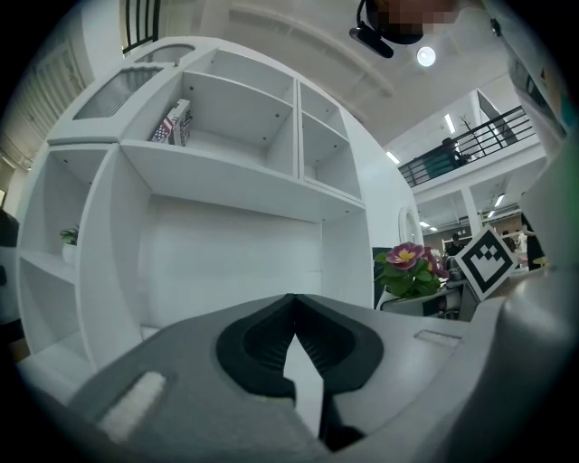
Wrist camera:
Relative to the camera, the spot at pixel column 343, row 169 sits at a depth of 0.55 m.
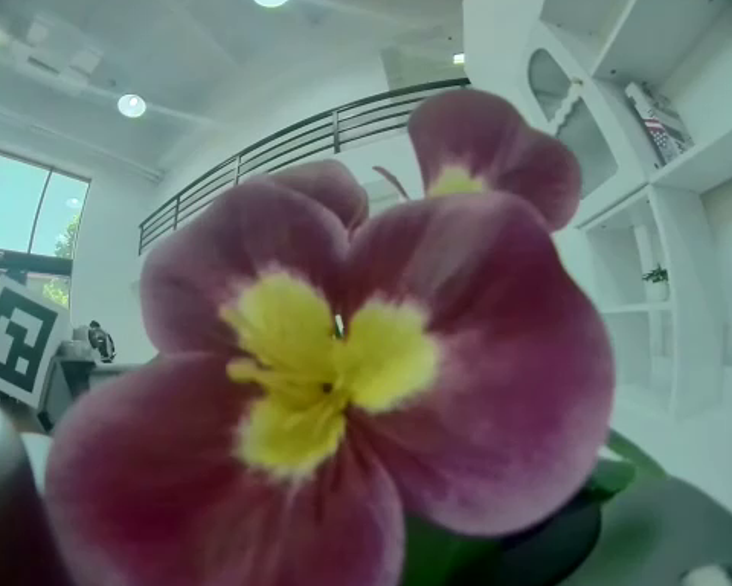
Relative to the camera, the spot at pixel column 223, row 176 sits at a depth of 2.98 m.
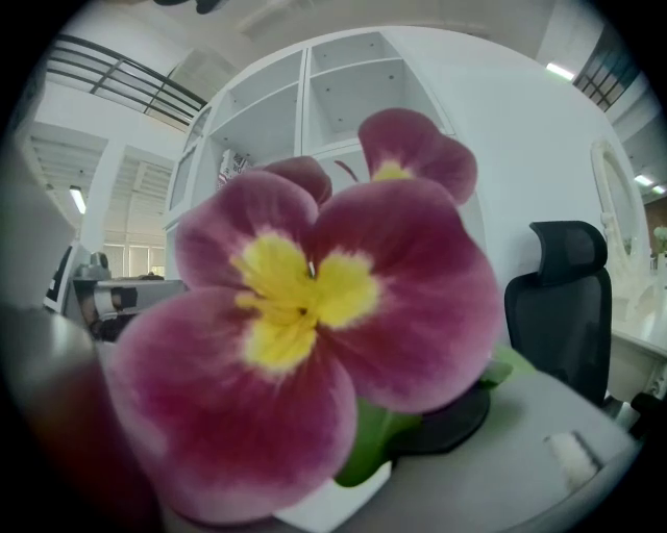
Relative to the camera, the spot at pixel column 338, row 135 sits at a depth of 0.51 m.
